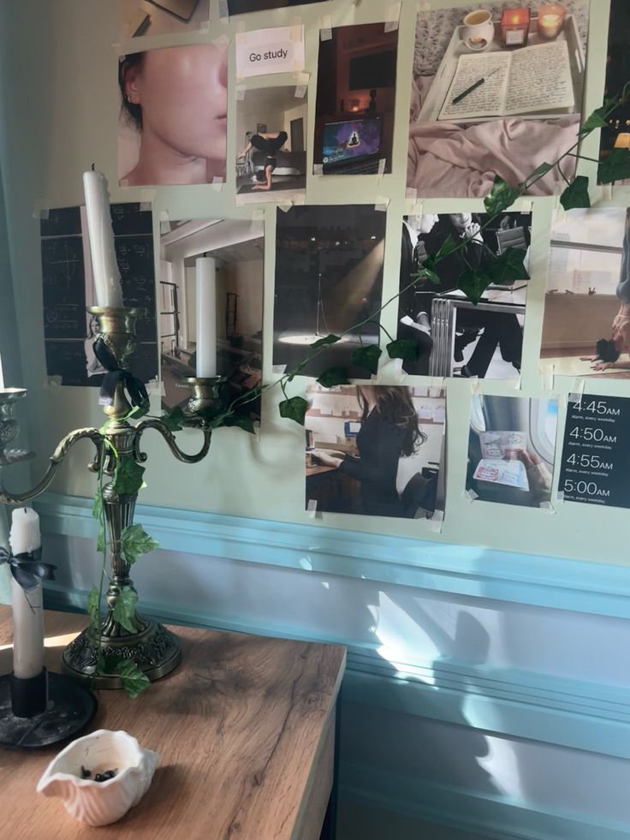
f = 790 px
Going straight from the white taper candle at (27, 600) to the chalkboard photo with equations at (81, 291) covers 33.4 centimeters.
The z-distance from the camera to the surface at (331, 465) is 72.1 centimeters.
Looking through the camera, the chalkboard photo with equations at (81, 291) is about 77.9 centimeters away.
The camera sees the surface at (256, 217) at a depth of 71.1 centimeters.
